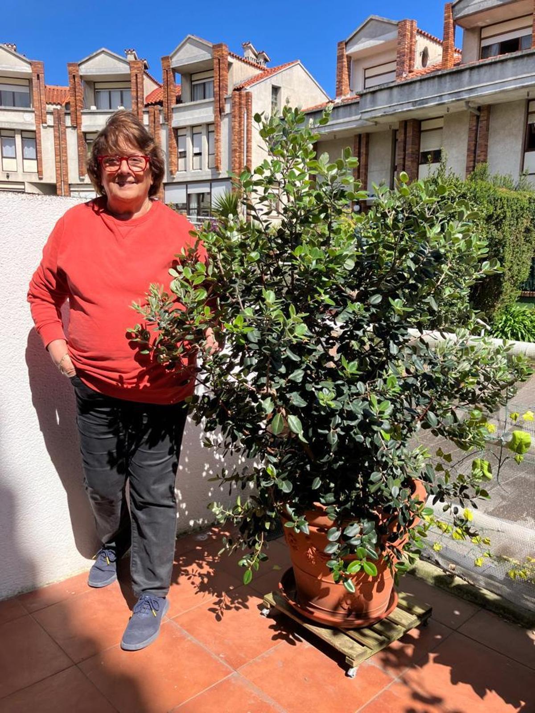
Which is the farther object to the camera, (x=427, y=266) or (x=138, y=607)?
(x=138, y=607)

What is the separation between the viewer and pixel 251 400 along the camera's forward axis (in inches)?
88.4

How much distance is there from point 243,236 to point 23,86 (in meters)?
37.4

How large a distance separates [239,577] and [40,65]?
36590 mm

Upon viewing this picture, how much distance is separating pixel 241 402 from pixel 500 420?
1.38 meters

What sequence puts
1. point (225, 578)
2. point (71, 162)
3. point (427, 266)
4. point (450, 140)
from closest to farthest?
point (427, 266), point (225, 578), point (450, 140), point (71, 162)

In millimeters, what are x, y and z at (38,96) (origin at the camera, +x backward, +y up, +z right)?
(-32156, 15292, -13507)

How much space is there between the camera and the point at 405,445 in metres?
2.18

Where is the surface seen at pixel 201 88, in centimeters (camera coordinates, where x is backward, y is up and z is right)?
(-2864, 1406, -345)

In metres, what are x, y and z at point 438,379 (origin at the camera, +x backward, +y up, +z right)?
(-2.14, -0.09, 0.67)

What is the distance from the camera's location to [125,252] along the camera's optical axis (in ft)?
7.36

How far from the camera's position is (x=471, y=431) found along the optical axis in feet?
7.31

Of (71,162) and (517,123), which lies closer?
(517,123)

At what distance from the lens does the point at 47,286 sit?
2316mm

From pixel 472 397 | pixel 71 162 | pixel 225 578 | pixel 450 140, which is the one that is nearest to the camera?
pixel 472 397

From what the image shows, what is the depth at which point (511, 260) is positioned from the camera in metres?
11.1

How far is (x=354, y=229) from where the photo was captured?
217 centimetres

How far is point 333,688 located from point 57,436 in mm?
1659

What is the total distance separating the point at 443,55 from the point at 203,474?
22.7 metres

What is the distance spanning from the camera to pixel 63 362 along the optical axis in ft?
7.29

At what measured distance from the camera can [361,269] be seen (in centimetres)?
207

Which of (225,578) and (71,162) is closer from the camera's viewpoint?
(225,578)

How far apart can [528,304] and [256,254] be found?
12.3 m
